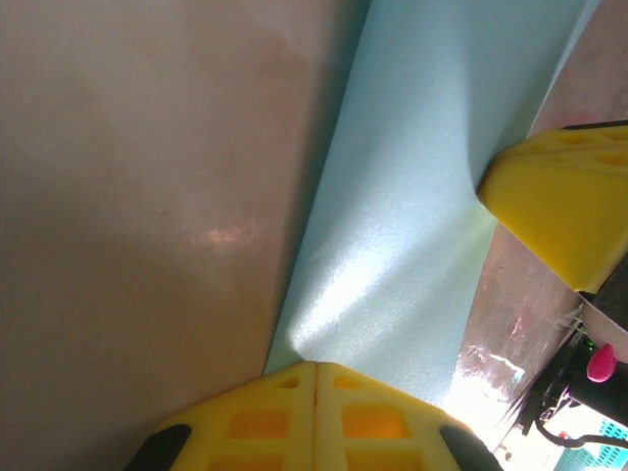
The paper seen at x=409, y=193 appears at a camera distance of 10 cm.
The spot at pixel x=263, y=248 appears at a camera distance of 7 cm.
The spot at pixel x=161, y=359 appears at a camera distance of 6 cm.
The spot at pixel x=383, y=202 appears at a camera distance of 9 cm.
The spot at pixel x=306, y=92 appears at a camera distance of 6 cm.
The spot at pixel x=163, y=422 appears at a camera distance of 7 cm.
